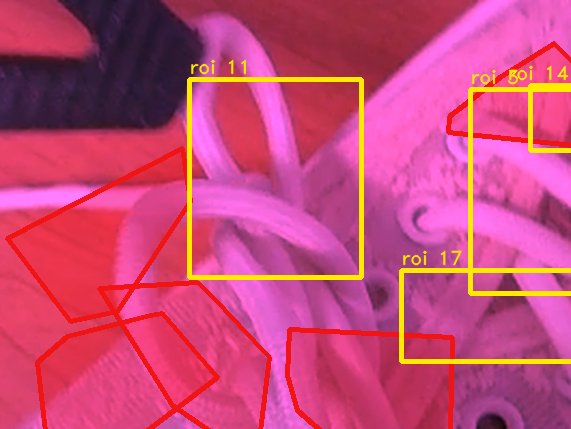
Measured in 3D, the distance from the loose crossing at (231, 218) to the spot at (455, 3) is 10 cm.
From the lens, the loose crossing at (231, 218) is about 12 cm away.
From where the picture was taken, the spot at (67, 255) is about 21 cm away.
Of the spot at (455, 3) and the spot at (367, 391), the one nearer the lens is the spot at (367, 391).
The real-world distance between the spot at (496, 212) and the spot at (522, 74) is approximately 2 cm.
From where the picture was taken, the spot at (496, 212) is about 12 cm away.
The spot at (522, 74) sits 13 cm from the camera.
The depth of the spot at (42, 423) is 13 cm.
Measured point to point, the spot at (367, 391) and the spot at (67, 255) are 12 cm apart.
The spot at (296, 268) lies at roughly 11 cm from the camera.
